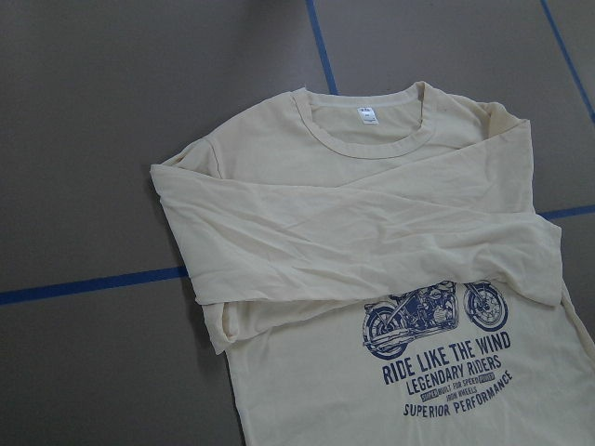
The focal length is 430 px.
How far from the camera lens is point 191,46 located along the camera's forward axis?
47.0 centimetres

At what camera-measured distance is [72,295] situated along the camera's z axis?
35.9 centimetres

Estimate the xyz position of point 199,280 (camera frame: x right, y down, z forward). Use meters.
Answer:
(-0.085, 0.047, 0.376)

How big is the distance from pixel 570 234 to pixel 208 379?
1.515ft

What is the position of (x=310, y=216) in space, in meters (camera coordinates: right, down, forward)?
(0.012, -0.009, 0.437)

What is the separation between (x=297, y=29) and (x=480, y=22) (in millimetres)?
284

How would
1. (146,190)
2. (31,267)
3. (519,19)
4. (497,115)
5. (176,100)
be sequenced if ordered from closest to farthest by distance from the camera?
1. (31,267)
2. (146,190)
3. (176,100)
4. (497,115)
5. (519,19)

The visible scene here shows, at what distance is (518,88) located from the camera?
0.594m

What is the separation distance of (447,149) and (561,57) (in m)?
0.293

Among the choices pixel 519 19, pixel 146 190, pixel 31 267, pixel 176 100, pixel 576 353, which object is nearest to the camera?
pixel 31 267

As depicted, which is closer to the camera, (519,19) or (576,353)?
(576,353)

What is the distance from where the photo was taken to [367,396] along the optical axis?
399mm

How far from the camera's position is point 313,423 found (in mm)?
378

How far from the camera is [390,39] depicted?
556mm

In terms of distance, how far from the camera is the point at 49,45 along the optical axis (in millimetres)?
426

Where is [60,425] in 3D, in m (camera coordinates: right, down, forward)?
(-0.181, 0.152, 0.328)

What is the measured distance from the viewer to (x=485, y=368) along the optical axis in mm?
443

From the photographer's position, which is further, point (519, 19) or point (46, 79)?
point (519, 19)

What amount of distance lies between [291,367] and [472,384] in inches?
7.45

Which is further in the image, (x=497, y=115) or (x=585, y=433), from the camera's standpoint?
(x=497, y=115)

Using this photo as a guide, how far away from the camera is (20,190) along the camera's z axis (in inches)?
14.78

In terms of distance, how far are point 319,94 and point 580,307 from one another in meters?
0.392

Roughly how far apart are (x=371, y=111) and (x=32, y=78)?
13.92 inches
